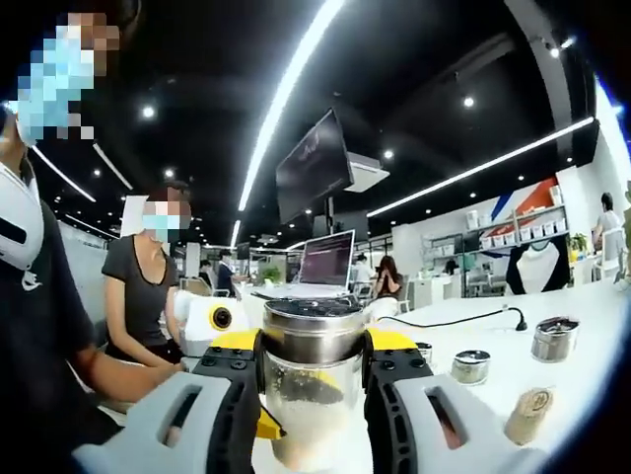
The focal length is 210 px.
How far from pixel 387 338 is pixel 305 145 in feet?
3.149

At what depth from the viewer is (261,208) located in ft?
17.638

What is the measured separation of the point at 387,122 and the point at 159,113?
11.099 ft

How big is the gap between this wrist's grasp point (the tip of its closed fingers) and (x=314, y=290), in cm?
71.3

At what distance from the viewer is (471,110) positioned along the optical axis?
188.8 centimetres

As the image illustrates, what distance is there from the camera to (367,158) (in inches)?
121.32

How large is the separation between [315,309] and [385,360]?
0.142 feet

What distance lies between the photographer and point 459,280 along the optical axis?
332.6 centimetres

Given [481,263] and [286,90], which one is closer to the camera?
[286,90]

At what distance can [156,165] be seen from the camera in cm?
318.1

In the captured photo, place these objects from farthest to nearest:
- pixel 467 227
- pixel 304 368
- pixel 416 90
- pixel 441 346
1. pixel 467 227
2. pixel 416 90
3. pixel 441 346
4. pixel 304 368

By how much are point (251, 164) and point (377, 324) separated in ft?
9.416

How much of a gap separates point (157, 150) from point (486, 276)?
22.559 ft

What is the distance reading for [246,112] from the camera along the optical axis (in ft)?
7.779

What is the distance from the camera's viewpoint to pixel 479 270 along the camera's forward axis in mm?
3552

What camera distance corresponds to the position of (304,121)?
268.1 cm

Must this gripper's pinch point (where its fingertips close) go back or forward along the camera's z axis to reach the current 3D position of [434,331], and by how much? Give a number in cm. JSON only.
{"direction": "forward", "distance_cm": 36.2}

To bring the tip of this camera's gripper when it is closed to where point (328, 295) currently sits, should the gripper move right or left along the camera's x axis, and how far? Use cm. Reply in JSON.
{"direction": "right", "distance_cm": 4.3}

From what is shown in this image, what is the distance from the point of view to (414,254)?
5.292m

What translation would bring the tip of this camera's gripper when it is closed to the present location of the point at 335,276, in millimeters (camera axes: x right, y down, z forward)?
(77, 104, 681)

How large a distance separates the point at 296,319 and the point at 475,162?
4.640m

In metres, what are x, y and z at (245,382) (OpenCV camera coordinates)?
(-0.023, 0.050, 0.056)

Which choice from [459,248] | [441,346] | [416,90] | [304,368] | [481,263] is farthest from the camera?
[481,263]

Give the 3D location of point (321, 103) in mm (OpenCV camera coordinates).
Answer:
(115, -1743, 2334)

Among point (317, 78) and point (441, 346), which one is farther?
point (317, 78)

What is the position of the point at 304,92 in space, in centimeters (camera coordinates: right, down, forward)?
(-11.2, -179.8, 215.7)

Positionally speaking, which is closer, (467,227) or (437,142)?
(437,142)
